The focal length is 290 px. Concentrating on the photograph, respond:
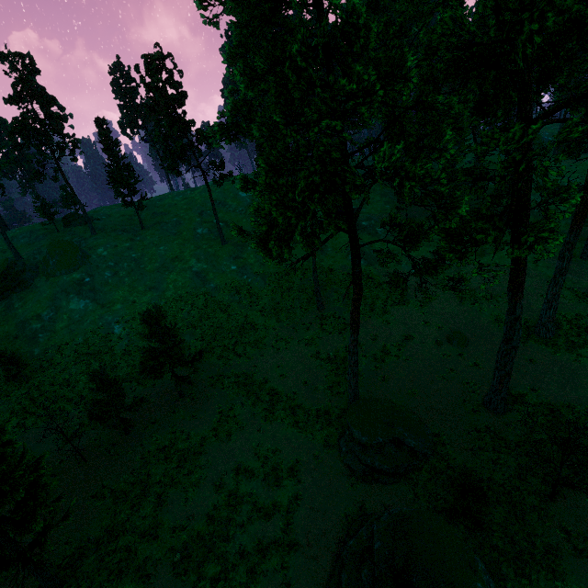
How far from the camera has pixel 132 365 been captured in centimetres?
3005

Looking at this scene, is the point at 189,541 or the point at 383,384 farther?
the point at 383,384

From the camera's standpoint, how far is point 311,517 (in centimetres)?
1659

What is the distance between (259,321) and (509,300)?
2399 centimetres

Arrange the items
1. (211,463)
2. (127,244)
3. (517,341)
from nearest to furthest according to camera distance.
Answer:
(517,341), (211,463), (127,244)

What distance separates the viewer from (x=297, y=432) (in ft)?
70.2

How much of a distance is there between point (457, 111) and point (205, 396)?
25518 mm

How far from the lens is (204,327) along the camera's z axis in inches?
1335

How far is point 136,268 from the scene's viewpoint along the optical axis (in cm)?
4175

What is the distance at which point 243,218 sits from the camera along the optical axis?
5194 centimetres

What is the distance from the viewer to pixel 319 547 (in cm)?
1536

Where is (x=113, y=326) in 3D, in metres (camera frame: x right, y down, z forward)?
(-20.90, 3.78, 34.03)

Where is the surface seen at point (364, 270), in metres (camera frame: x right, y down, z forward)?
(9.33, -3.11, 39.03)

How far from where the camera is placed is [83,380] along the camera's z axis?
2827cm

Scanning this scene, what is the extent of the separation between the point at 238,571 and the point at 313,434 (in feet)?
27.9

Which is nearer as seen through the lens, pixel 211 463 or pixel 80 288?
pixel 211 463

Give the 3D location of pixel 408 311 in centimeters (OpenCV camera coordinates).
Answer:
(1209, 189, 3106)

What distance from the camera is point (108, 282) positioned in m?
39.6

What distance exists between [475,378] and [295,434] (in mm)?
14502

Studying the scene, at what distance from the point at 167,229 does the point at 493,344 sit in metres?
48.3

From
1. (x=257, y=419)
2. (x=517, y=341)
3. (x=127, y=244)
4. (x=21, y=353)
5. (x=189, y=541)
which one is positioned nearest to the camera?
(x=189, y=541)

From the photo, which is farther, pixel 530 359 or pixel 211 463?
pixel 530 359

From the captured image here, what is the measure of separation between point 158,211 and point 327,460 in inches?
2074
